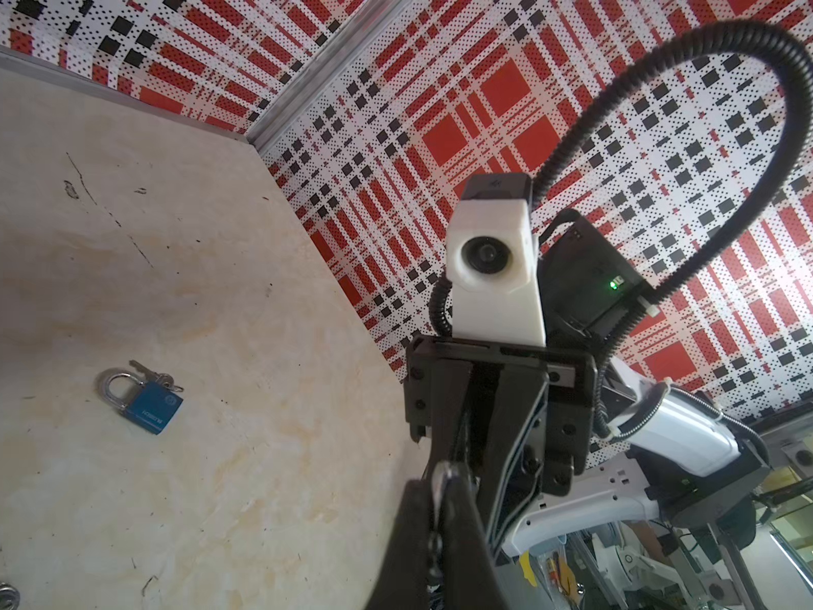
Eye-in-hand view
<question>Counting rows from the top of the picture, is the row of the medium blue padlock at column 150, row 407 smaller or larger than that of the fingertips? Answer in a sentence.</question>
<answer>The row number is smaller for the medium blue padlock at column 150, row 407.</answer>
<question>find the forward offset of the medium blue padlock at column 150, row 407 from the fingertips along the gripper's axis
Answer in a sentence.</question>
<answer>The approach depth from the fingertips to the medium blue padlock at column 150, row 407 is about 185 mm.</answer>
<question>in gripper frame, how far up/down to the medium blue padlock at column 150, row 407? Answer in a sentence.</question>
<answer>The gripper's vertical error to the medium blue padlock at column 150, row 407, expressed in its own frame, is 134 mm down.</answer>
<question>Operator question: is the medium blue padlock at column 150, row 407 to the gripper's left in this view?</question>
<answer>yep</answer>
